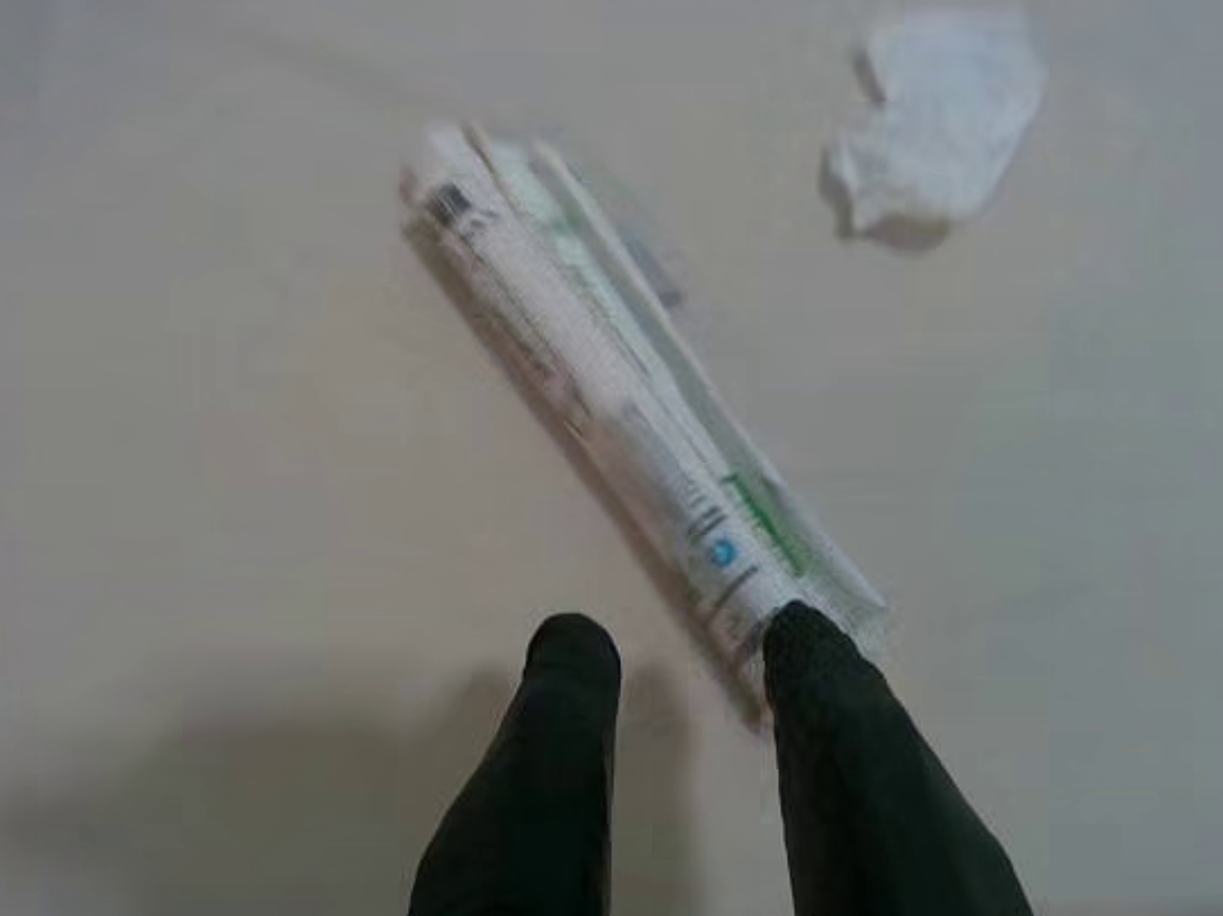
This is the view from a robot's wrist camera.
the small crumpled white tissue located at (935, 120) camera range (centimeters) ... 19.9
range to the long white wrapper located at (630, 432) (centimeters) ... 16.7
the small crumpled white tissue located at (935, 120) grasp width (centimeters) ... 3.3
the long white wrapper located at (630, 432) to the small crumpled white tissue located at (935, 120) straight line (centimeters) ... 10.2
